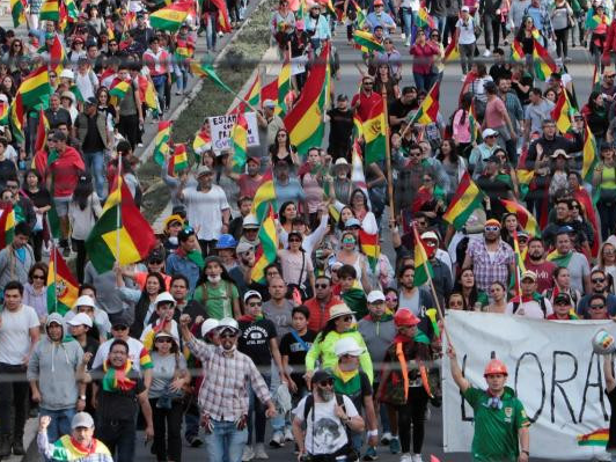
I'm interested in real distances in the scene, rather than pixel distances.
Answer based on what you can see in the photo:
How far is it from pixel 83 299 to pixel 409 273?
2091 millimetres

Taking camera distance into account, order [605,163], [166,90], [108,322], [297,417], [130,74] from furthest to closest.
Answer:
[166,90] → [130,74] → [605,163] → [108,322] → [297,417]

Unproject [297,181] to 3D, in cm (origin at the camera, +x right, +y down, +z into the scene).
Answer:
(-8, -38, 1807)

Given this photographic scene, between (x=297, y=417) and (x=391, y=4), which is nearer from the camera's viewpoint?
(x=297, y=417)

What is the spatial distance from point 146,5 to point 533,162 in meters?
15.3

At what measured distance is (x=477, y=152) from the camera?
63.1 feet

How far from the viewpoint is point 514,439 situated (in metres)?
12.9

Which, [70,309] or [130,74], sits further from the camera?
[130,74]

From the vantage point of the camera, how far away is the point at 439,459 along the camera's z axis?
1465cm

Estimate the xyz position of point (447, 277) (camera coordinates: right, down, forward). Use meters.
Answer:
(0.95, 0.31, 16.15)

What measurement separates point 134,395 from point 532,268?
3.35 meters

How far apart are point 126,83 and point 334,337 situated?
33.4 feet

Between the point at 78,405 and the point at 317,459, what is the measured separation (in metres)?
1.90

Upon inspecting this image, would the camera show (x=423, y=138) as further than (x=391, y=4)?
No

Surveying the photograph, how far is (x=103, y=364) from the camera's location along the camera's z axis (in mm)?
13897

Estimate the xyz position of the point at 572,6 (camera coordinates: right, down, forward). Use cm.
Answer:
(364, -309, 3262)

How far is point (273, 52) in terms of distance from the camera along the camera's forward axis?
1303 inches

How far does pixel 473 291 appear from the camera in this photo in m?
15.9

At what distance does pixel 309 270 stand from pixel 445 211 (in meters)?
1.70

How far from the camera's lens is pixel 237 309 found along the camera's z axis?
15.1 metres

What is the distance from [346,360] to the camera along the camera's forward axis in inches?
531

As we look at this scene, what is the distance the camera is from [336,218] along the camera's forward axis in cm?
1723

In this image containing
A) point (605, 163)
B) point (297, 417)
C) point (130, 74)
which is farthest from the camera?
point (130, 74)
